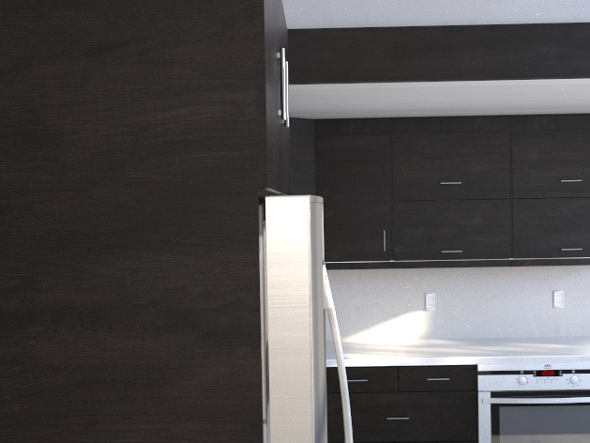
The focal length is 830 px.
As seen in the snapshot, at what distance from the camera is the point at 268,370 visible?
3.92 feet

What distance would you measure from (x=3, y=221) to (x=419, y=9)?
7.23 feet

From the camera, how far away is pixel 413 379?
15.4 feet

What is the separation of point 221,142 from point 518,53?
2128mm

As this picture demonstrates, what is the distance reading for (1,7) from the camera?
3.70ft

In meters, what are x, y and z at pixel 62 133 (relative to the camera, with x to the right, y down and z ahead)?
(-0.31, -0.12, 1.13)

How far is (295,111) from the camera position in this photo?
182 inches

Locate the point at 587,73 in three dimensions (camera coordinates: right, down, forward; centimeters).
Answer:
(105, -53, 298)

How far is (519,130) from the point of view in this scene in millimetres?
4991

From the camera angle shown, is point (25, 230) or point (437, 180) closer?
point (25, 230)

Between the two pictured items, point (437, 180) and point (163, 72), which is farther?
point (437, 180)

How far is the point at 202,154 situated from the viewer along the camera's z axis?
112cm

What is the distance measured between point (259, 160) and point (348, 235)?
3.93 meters

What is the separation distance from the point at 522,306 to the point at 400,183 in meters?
1.18

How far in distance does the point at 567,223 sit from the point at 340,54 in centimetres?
255

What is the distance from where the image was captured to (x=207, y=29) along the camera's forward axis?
112 centimetres

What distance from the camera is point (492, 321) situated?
535 cm

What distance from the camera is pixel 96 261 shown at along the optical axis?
1129 mm

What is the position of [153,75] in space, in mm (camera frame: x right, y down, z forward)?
(-190, -196, 1122)

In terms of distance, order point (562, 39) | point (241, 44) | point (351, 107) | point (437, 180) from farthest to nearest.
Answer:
1. point (437, 180)
2. point (351, 107)
3. point (562, 39)
4. point (241, 44)

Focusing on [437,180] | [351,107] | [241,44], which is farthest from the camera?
[437,180]

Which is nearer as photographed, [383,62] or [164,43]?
[164,43]

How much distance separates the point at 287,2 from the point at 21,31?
201cm
